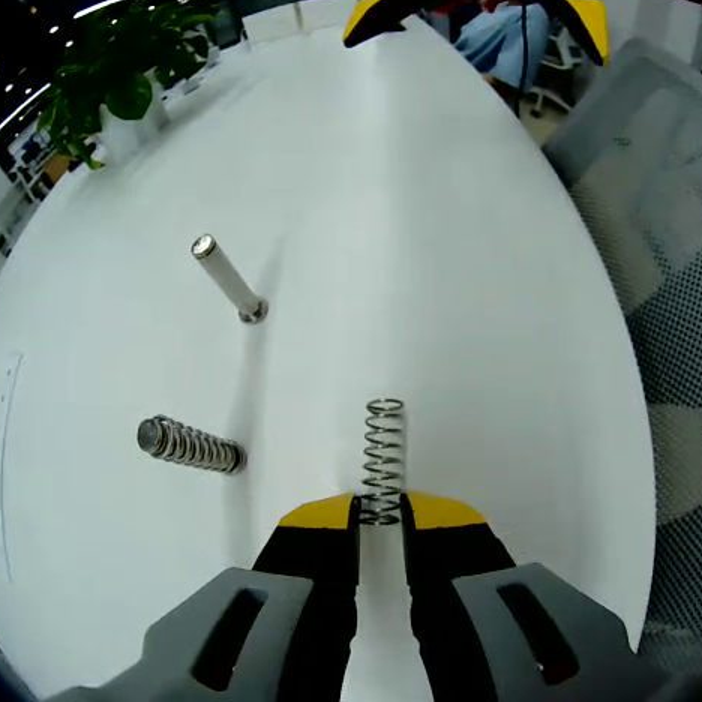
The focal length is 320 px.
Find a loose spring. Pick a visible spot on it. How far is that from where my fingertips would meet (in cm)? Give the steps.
Where the fingertips would meet: pixel (385, 495), depth ≈ 11.6 cm
Loose spring: pixel (383, 447), depth ≈ 13.2 cm
Ahead = object depth − fingertip depth = 13.2 − 11.6 = 1.6 cm
Right of the fingertips ≈ -0.1 cm
Down from the fingertips ≈ -1.5 cm
Straight-line distance = √(ahead² + right² + down²) = √(1.6² + (-0.1)² + (-1.5)²) = 2.2 cm
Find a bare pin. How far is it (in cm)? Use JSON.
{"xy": [230, 279], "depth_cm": 13.6}
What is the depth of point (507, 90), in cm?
63.9
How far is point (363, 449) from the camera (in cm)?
13.3
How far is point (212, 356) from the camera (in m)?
0.160
